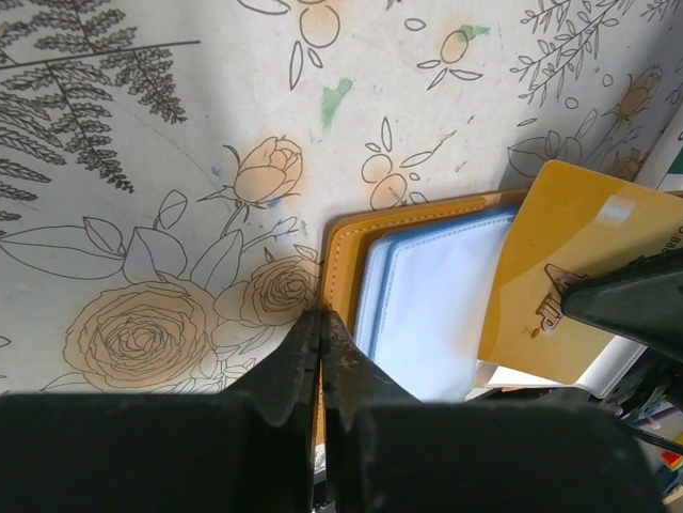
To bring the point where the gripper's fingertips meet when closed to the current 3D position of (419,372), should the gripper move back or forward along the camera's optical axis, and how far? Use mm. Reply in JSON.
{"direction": "forward", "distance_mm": 28}

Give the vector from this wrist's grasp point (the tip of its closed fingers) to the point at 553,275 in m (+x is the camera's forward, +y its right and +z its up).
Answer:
(0.015, 0.082, 0.014)

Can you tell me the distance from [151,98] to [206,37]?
0.016 meters

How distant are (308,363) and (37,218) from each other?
0.212 feet

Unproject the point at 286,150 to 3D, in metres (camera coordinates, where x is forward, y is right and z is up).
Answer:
(0.112, -0.014, 0.026)

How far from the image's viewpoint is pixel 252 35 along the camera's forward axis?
94 millimetres

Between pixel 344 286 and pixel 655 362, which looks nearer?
pixel 344 286

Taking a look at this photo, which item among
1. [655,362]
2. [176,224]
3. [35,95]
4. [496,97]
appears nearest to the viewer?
[35,95]

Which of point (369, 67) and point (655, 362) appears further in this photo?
point (655, 362)

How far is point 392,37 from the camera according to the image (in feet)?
0.359

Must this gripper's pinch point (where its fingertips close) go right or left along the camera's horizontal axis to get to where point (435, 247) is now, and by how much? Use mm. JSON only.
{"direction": "right", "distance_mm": 37}

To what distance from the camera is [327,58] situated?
0.343 ft

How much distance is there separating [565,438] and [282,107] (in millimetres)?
92

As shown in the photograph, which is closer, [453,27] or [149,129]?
[149,129]

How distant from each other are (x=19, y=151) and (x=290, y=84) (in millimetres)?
57

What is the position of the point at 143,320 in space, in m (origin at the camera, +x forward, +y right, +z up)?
(0.119, -0.053, -0.017)

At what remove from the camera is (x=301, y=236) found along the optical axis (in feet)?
0.425

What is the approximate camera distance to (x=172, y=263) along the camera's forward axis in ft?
0.375

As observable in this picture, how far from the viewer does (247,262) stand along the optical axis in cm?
12.5

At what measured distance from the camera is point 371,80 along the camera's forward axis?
113 mm

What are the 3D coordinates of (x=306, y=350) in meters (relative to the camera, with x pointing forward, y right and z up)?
(0.106, -0.008, -0.022)

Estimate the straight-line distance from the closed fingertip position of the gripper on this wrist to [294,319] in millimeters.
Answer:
8

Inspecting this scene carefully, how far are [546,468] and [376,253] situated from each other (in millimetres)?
103

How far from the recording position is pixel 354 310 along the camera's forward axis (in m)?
0.150

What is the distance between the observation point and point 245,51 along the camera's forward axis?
95 mm

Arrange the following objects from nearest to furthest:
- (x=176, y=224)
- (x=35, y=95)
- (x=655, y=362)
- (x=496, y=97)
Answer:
(x=35, y=95) < (x=176, y=224) < (x=496, y=97) < (x=655, y=362)

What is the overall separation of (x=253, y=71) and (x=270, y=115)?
1.1cm
